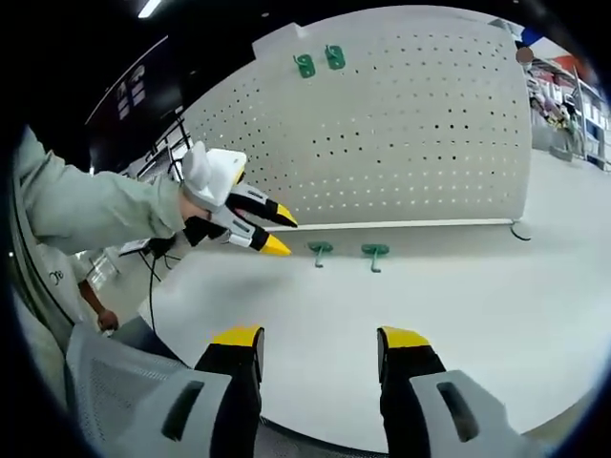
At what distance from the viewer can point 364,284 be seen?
0.272 meters

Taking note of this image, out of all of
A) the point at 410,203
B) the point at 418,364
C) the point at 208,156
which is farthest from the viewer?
the point at 410,203

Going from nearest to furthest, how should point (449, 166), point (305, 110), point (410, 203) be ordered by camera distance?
point (449, 166), point (305, 110), point (410, 203)

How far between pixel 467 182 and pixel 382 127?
0.559 ft

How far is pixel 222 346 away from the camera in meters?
0.072

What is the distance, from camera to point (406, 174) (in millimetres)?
301

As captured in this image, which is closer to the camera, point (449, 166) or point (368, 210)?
point (449, 166)

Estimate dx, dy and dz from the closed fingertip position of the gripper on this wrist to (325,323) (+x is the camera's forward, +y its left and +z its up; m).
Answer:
(0.107, 0.002, -0.056)

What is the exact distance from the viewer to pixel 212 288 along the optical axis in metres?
0.354

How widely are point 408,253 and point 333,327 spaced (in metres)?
0.164

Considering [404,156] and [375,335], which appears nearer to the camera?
[375,335]

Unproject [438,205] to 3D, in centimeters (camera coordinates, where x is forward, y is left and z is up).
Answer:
(30.9, -21.4, 5.1)

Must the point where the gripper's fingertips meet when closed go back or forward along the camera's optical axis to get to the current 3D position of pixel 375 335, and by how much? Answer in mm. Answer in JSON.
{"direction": "forward", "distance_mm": 74}

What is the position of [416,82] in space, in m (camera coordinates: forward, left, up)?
(0.206, -0.145, 0.222)

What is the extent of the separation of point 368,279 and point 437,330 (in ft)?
0.412

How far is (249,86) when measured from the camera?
0.288 meters

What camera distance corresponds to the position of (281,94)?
0.938 feet

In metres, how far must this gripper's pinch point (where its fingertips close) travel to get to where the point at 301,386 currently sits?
0.118

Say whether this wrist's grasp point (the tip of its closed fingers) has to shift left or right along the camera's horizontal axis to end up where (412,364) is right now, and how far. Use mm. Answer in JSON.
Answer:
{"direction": "right", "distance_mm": 27}

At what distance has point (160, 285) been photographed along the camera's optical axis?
16.43 inches

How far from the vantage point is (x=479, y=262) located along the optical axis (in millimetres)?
226

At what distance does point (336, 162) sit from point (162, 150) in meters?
0.699

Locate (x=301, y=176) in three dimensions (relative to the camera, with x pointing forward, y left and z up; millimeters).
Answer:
(372, 30, 111)

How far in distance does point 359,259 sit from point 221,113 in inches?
15.96

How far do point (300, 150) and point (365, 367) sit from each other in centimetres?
34.5

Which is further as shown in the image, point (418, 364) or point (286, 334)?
point (286, 334)

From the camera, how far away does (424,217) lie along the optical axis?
33.2 centimetres
